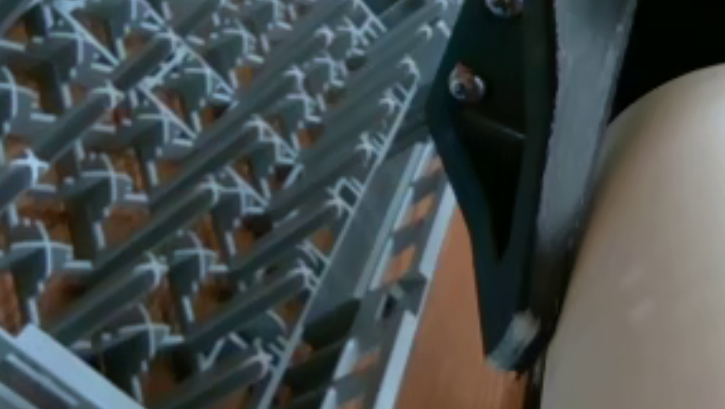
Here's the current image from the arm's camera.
Question: How far does the point at 193,180 lie from the point of view of this shot in cm? Answer in JSON.
Answer: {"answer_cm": 42.6}

Question: Does the gap between the lens and the point at 557,326 exceed 7 cm? Answer in JSON.
Answer: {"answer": true}

Question: Work out how far the point at 539,210 is from the camera's viewpoint. Use cm. Answer in JSON.
Answer: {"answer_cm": 10.6}

Question: i need the depth for the point at 372,11
Use cm. Answer in JSON.
Answer: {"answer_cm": 68.0}

Question: Measure how far the point at 539,210 and the point at 557,326 are from each other. Use cm. Answer in JSON.
Answer: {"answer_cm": 1.6}

Question: How far is the point at 380,289 from where the picture was taken in cm? Answer in JSON.
Answer: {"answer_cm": 43.6}

Question: What's the distance to the point at 56,372 from the camera position in cm? Answer in JSON.
Answer: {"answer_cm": 26.3}

